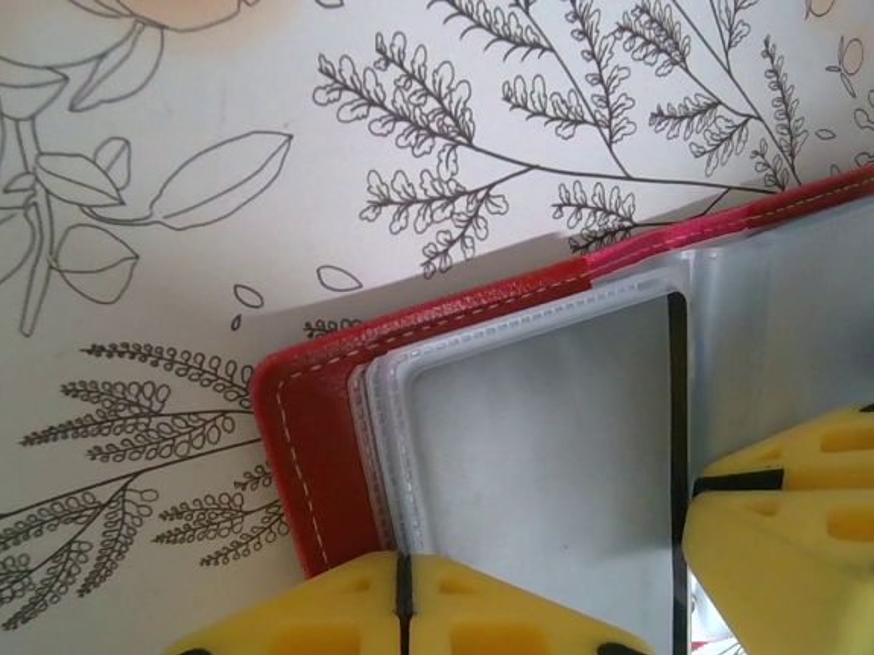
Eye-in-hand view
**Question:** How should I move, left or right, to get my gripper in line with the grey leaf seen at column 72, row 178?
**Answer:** left

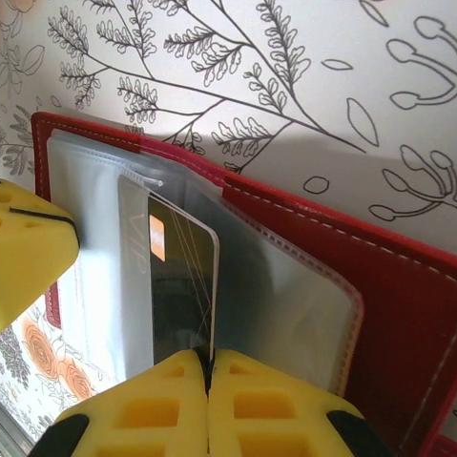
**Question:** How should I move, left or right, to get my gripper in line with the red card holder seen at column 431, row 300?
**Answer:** right

